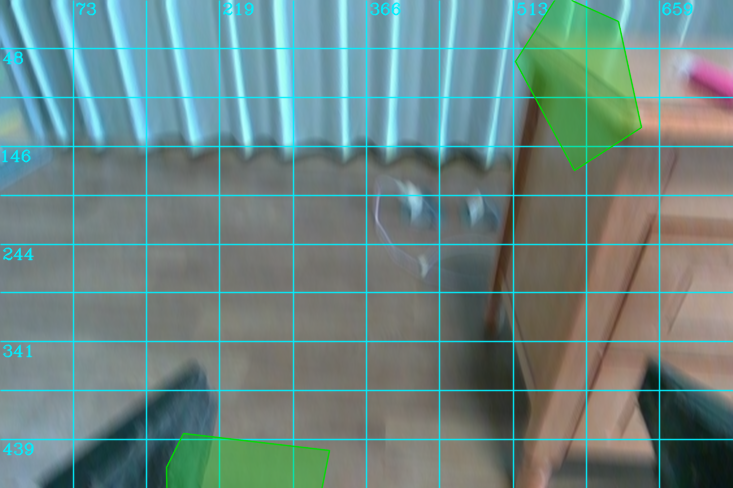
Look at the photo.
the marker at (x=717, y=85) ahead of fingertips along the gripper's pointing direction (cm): 35.4
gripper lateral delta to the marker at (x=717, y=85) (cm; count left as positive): -26.8
